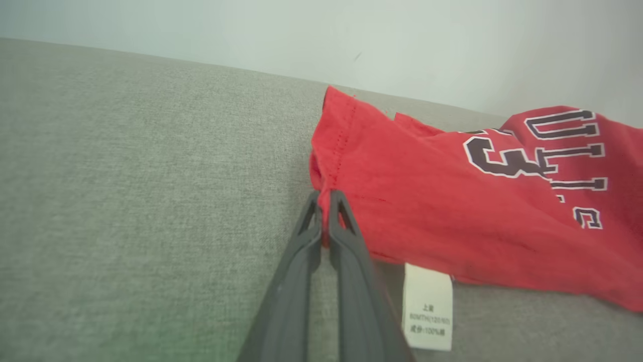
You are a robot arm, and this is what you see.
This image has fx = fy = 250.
please estimate depth for the spot at pixel (80, 195)
[1] 1.2 inches
[2] 4.4 inches
[3] 2.3 inches
[4] 0.6 inches
[2]
Depth difference? the spot at pixel (234, 72) vs. the spot at pixel (270, 106).
[1] 3.6 inches
[2] 1.7 inches
[3] 0.8 inches
[4] 0.4 inches
[2]
In this picture, how far from the camera is the spot at pixel (575, 297)?
[1] 2.9 inches
[2] 6.2 inches
[3] 4.2 inches
[2]
What's the camera's distance to the spot at pixel (151, 218)?
[1] 2.7 inches
[2] 7.5 inches
[3] 4.5 inches
[4] 1.6 inches
[3]
